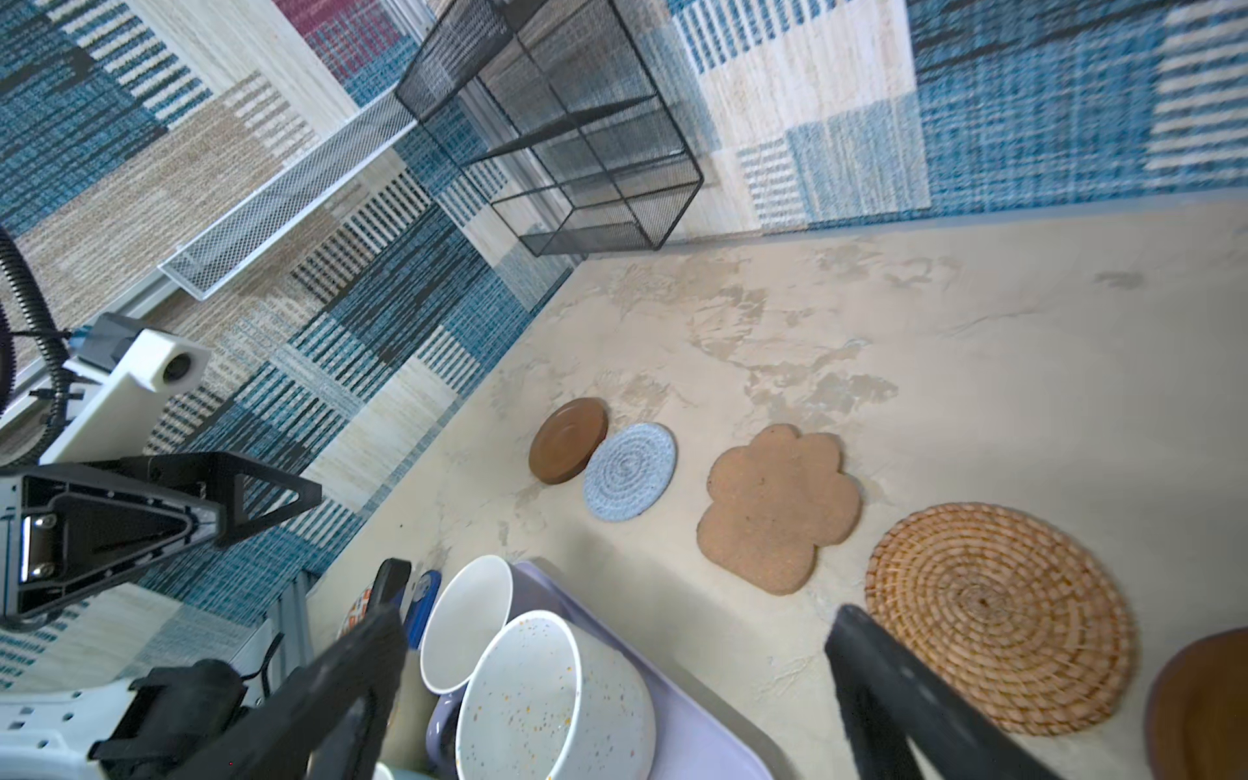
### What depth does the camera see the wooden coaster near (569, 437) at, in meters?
approx. 0.522 m

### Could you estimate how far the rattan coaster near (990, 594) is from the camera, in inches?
approx. 9.1 in

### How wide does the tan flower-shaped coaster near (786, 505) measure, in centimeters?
approx. 11.3 cm

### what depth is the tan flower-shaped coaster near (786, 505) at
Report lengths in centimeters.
approx. 32.3 cm

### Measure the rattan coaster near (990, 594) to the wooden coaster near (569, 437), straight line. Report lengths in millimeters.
approx. 388 mm

